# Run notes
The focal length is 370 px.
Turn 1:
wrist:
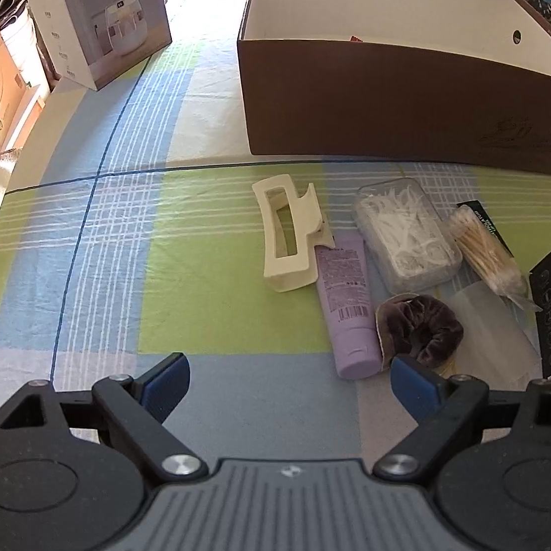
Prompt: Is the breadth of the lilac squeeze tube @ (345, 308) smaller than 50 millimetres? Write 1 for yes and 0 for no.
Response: 1

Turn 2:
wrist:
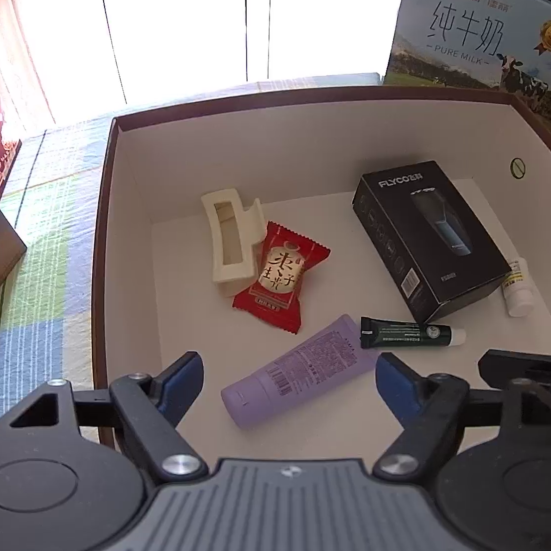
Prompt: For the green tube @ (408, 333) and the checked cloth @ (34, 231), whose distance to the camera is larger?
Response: The checked cloth

